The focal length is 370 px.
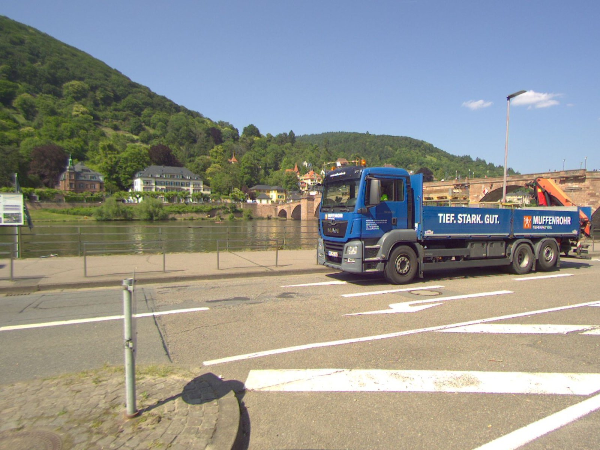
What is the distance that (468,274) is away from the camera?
10.7m

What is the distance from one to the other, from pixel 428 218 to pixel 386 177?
169 cm

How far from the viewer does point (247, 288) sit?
8.66m

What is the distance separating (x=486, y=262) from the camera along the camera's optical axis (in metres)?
13.8

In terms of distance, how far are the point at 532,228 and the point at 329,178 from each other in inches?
285

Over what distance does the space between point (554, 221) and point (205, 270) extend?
1192 cm

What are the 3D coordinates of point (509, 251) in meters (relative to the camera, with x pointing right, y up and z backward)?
(6.84, -0.84, -11.74)

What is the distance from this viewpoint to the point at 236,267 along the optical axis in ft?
37.1

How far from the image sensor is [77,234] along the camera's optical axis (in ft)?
44.1

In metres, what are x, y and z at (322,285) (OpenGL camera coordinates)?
(0.57, -1.44, -9.12)

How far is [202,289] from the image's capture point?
8462 millimetres

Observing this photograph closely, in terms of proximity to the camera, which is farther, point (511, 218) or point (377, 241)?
point (511, 218)

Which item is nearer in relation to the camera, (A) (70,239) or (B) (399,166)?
(B) (399,166)

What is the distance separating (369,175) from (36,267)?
31.9ft

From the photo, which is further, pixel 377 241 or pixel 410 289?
pixel 377 241

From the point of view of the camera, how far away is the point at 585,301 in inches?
272

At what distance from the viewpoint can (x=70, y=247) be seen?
1341cm

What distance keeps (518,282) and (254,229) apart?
1048cm

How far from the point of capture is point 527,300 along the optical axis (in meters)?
7.04

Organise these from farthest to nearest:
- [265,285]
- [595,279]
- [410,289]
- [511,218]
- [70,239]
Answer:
[70,239]
[511,218]
[595,279]
[265,285]
[410,289]

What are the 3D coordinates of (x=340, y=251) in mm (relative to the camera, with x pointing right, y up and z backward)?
(1115, -699, -10017)

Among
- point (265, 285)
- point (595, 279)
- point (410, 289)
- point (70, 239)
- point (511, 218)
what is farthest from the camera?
point (70, 239)

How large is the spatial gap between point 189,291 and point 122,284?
228cm
